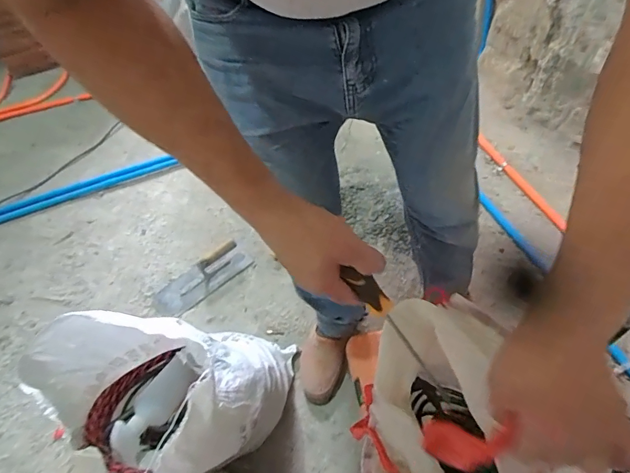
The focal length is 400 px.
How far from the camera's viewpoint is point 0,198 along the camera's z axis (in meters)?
1.317

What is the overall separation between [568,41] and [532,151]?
32.3 cm

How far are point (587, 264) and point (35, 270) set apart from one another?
136.3 cm

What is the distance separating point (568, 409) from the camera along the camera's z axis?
287mm

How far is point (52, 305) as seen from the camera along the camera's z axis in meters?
1.100

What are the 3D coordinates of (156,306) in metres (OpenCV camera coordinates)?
(-0.429, 0.189, 1.073)

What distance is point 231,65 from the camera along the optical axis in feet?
1.593

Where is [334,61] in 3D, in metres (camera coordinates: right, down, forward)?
(0.023, -0.212, 0.480)

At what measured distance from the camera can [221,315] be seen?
3.395ft

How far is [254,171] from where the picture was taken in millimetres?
326

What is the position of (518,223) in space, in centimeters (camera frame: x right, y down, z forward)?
(58.4, -3.7, 114.1)

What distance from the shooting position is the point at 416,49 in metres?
0.488

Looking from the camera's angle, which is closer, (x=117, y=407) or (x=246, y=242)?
(x=117, y=407)

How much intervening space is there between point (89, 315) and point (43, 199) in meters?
0.994

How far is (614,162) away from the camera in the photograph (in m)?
0.256

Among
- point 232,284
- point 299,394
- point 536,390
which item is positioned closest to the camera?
point 536,390

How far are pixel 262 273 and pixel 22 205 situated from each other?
0.876m

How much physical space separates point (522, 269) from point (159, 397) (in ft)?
2.998

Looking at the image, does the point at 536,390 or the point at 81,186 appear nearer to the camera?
the point at 536,390

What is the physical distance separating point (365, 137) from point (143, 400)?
1.039 meters

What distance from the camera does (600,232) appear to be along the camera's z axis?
10.63 inches

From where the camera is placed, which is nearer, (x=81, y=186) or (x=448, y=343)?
(x=448, y=343)

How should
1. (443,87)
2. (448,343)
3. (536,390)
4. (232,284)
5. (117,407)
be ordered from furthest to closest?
1. (232,284)
2. (117,407)
3. (443,87)
4. (448,343)
5. (536,390)
